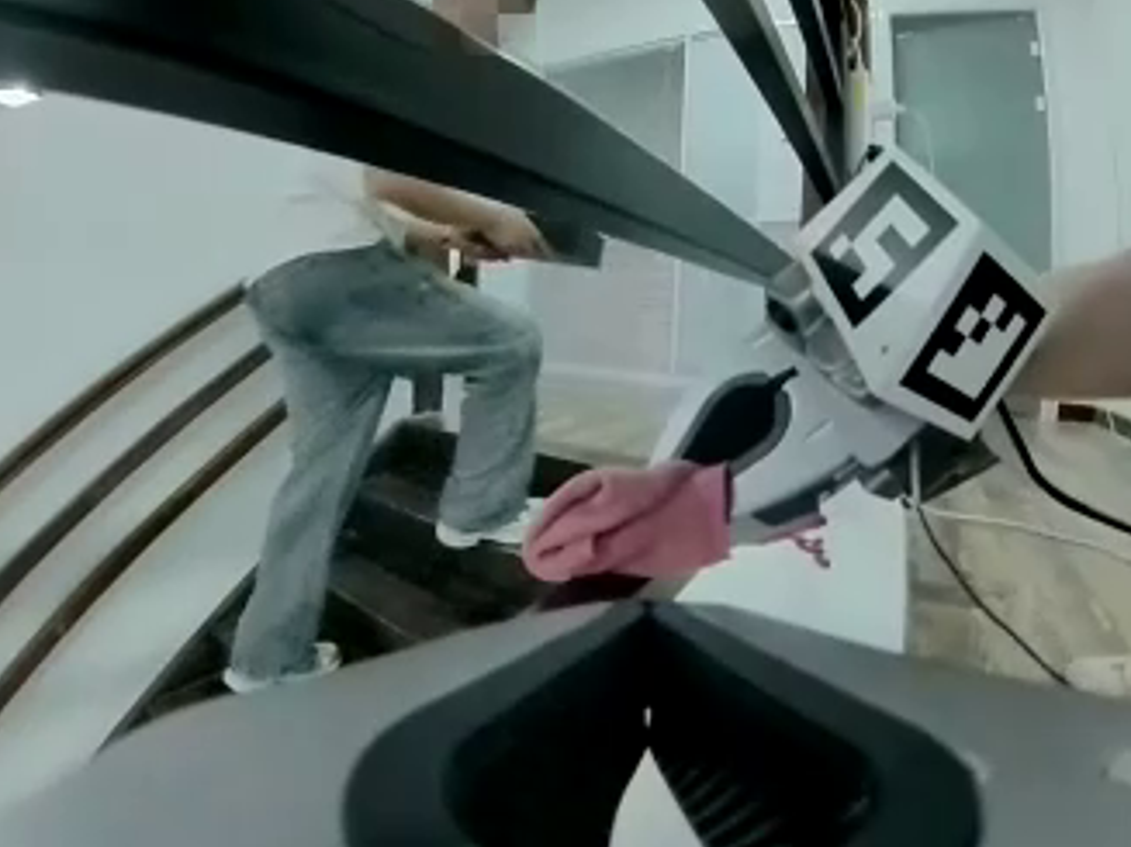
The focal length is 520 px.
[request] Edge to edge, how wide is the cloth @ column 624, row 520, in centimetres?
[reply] 4.6cm
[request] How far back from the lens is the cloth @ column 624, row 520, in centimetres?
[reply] 20.7cm
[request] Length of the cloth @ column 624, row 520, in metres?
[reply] 0.084m
